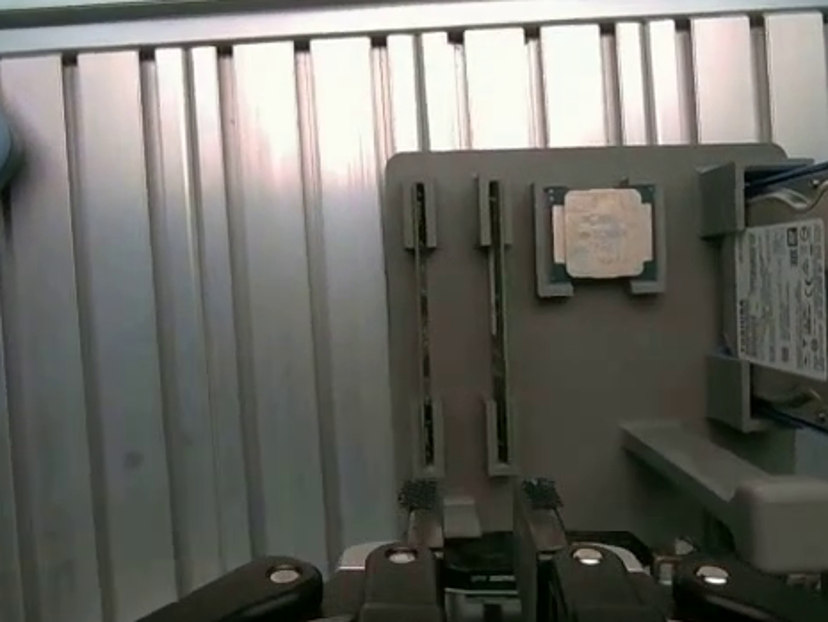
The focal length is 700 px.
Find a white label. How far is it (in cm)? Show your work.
Pixel: (782, 311)
Opposite edges: (779, 226), (783, 370)
Size in pixels = √((783 - 779)² + (370 - 226)²) = 144 px
Physical size ≈ 6.1 cm
Depth = focal length × physical size / size in pixels = 700 × 6.1 / 144 = 29.7 cm
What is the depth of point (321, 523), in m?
0.36
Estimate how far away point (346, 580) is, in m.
0.11
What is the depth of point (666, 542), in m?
0.36
